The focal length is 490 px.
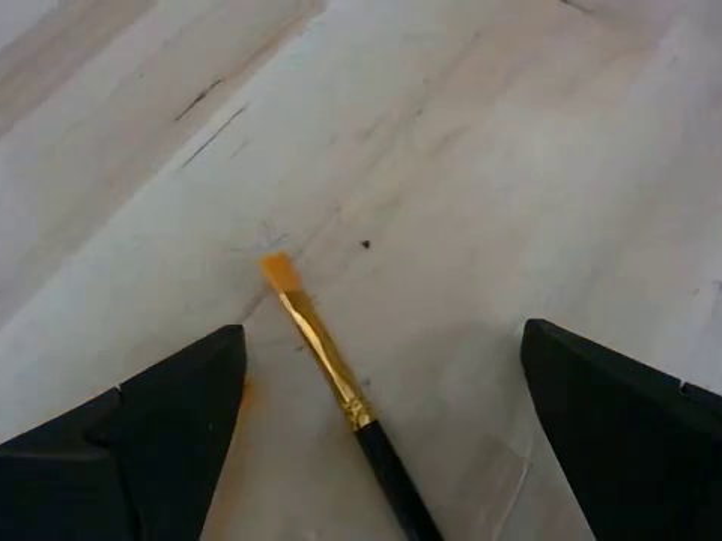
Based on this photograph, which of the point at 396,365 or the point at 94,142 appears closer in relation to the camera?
the point at 396,365

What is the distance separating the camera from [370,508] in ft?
0.33

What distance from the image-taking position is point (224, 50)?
142 millimetres

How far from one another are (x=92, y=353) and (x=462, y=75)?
12.2 cm

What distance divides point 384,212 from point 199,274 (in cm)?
4.9

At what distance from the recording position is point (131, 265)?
12.1 centimetres

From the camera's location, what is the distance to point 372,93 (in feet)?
0.45

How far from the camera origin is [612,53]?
0.14 meters

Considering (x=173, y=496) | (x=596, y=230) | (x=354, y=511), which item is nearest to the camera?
(x=173, y=496)

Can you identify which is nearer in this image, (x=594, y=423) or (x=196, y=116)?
(x=594, y=423)

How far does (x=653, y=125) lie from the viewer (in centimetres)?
13.3

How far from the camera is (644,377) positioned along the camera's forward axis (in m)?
0.08

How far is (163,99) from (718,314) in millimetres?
154

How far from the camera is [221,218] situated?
0.12m

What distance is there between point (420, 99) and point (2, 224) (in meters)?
0.12

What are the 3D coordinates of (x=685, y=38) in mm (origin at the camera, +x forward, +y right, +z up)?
(143, 95, 68)

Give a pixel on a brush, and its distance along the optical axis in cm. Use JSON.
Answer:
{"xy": [339, 385], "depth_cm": 10.9}

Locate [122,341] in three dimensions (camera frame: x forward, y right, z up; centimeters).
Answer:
(11.4, -5.7, -1.7)
